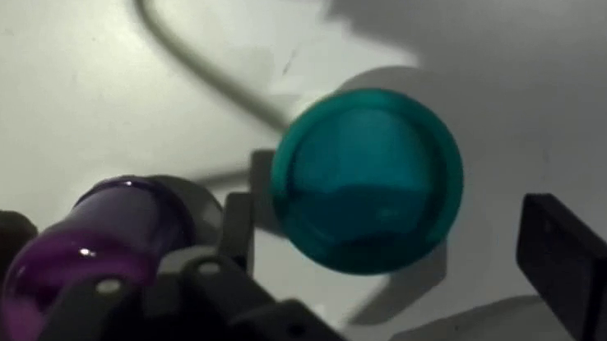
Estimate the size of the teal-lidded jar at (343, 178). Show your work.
True size ~ 5.2 cm
Opposite edges: (270, 168), (463, 195)
Size in pixels = sqrt((463 - 270)**2 + (195 - 168)**2) = 195 px
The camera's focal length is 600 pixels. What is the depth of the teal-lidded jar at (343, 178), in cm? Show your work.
Distance = focal length * true size / size in pixels = 600 * 5.2 / 195 = 16.0 cm
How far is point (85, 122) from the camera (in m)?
0.21
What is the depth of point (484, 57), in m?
0.20
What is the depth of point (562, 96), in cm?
20.6
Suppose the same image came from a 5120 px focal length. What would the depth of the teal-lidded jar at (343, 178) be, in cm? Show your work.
Distance = focal length * true size / size in pixels = 5120 * 5.2 / 195 = 136.5 cm
